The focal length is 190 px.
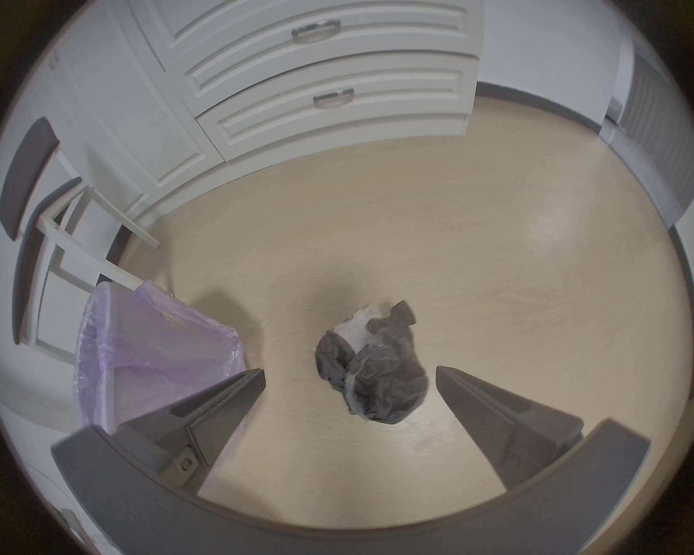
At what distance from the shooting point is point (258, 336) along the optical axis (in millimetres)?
315

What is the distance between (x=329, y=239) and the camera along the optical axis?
0.373 metres

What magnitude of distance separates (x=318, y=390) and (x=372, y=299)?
0.166 meters

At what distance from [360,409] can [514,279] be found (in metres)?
0.334

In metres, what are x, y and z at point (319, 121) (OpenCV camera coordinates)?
(-0.076, -0.441, 0.432)

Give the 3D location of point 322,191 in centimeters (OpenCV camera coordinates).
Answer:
(-6.1, -21.5, 44.2)

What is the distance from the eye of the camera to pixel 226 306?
14.08 inches

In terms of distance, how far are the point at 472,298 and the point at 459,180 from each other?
0.971 feet

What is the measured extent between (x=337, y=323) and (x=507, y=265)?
1.049 feet

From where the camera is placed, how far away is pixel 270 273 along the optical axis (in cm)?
36.8

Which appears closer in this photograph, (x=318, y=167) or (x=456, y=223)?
(x=456, y=223)

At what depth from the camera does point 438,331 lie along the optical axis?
10.25 inches

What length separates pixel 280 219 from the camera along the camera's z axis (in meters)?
0.429

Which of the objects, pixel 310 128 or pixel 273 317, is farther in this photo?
pixel 310 128

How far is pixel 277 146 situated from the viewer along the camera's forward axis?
500 millimetres

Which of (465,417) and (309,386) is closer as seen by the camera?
(465,417)

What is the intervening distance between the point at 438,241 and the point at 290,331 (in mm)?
312

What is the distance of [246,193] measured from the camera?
0.523 metres

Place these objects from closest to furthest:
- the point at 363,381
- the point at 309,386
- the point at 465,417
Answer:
the point at 465,417
the point at 363,381
the point at 309,386

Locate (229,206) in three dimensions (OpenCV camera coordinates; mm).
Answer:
(-374, -228, 517)

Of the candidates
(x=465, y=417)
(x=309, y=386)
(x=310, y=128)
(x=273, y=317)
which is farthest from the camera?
(x=310, y=128)

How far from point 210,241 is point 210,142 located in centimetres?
32.5

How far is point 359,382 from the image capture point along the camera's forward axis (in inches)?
4.68
